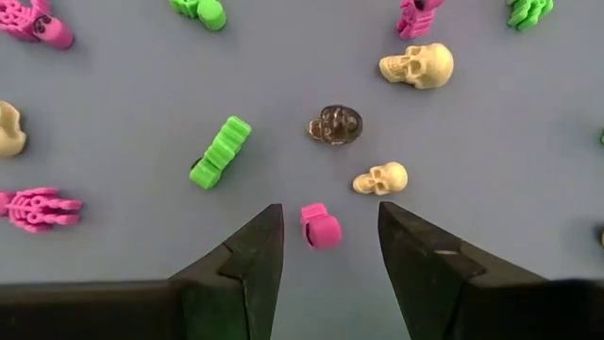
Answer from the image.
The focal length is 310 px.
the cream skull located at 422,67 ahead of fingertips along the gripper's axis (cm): 5.6
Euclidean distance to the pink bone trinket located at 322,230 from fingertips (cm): 0.7
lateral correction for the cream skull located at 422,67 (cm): 4.7 right
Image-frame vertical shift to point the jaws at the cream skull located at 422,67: up
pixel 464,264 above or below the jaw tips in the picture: below
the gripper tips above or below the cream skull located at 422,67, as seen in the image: below
